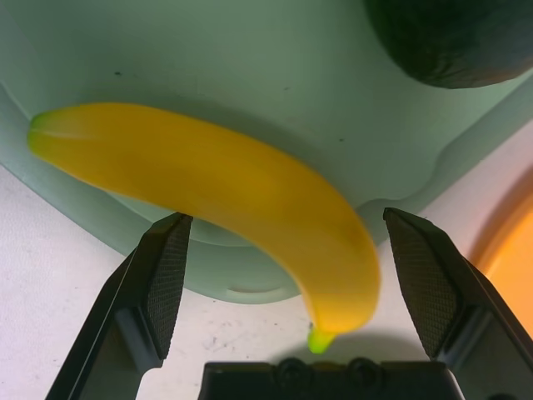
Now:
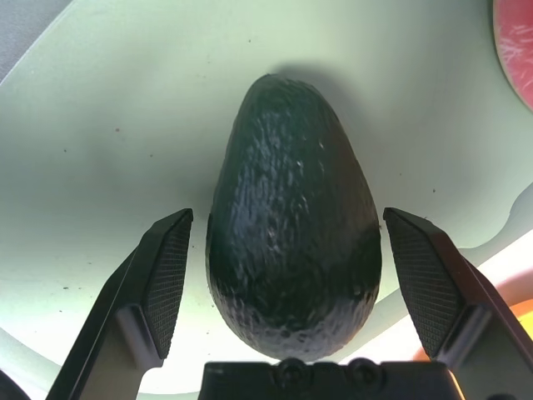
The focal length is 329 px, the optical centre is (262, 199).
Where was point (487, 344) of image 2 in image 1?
on the gripper
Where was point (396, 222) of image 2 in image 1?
on the gripper
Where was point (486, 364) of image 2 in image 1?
on the gripper
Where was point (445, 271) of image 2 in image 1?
on the gripper
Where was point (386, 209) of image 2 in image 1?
on the gripper
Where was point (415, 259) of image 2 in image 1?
on the gripper
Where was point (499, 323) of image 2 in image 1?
on the gripper
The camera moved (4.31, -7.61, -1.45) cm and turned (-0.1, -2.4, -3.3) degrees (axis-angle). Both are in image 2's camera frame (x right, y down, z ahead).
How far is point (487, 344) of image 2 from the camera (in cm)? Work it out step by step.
Match in image 1: it moves with the camera, so can't triangulate
Depth by eye ~ 7.7 cm
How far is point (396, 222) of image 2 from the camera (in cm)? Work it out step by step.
Match in image 1: it moves with the camera, so can't triangulate
Depth by eye ~ 12.0 cm
